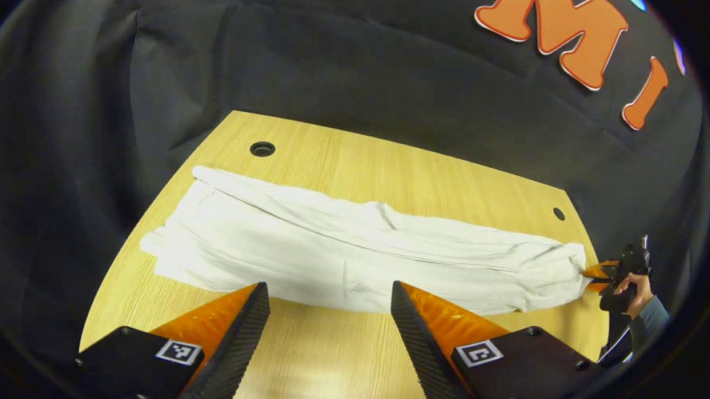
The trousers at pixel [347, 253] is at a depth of 40 cm.
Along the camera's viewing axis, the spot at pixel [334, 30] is 38 cm out.
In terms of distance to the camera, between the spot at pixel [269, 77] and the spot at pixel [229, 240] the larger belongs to the spot at pixel [269, 77].
